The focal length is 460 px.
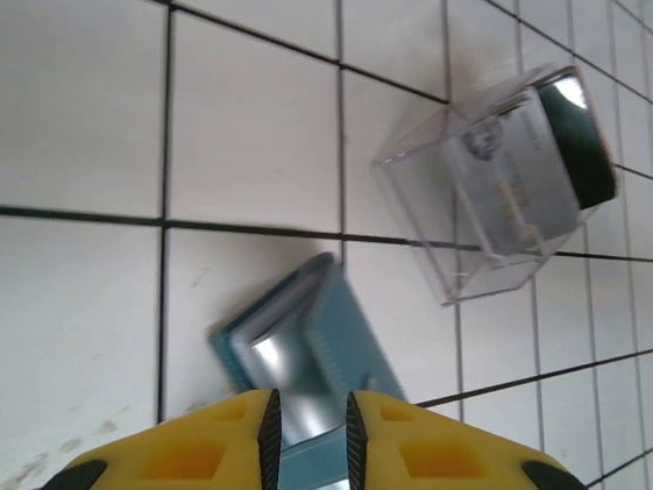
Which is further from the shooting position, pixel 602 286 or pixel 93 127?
pixel 602 286

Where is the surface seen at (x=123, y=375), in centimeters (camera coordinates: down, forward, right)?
(5.2, 17.9, -8.1)

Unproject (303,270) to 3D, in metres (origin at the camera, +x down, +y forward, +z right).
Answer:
(0.013, 0.235, -0.012)

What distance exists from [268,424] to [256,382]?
4.91 inches

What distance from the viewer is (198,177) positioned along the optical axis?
20.6cm

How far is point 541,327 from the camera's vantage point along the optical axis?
380 mm

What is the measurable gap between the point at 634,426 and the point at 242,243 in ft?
1.562

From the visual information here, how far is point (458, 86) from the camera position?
33.6cm

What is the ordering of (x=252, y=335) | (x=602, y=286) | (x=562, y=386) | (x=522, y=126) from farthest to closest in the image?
(x=602, y=286), (x=562, y=386), (x=522, y=126), (x=252, y=335)

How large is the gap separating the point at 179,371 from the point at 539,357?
297 millimetres

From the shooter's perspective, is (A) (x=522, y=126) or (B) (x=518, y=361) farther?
(B) (x=518, y=361)

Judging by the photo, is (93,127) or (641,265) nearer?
(93,127)

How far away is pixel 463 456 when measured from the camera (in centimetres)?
6.8

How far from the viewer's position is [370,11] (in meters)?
0.286

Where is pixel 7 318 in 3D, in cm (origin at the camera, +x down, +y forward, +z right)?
(2.6, 15.6, -11.3)

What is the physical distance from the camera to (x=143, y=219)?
0.189 metres

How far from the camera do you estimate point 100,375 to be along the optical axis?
17.4 centimetres

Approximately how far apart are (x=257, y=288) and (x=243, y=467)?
0.527ft

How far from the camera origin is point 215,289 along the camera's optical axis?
207 mm

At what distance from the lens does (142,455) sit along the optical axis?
64 millimetres

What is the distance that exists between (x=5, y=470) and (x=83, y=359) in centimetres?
4.3

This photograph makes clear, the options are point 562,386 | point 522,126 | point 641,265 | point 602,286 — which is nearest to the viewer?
point 522,126

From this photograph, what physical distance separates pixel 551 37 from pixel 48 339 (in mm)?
472
